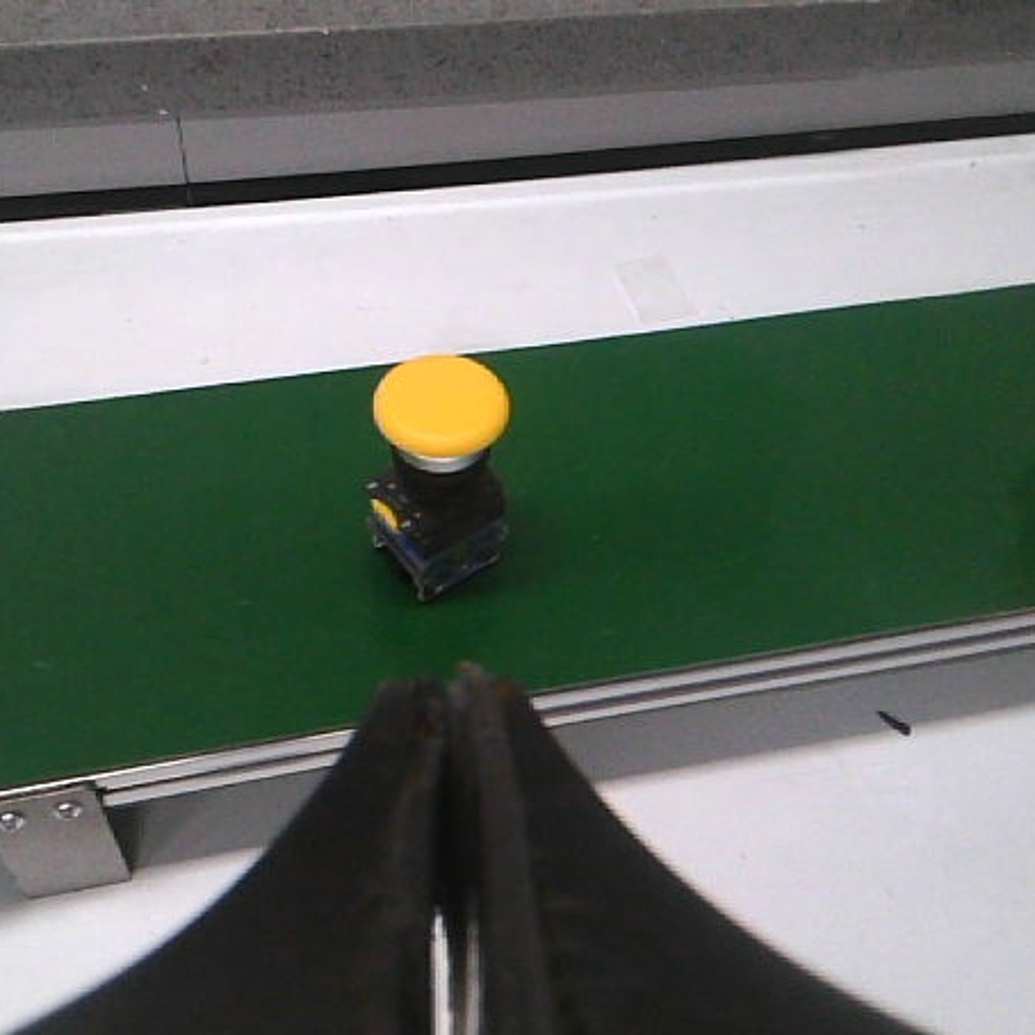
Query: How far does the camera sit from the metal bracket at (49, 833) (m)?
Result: Approximately 0.330 meters.
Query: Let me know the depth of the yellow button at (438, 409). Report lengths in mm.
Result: Approximately 308 millimeters.
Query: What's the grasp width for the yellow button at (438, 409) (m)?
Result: Approximately 0.037 meters.
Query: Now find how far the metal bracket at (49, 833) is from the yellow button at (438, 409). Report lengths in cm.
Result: Approximately 16.9 centimeters.
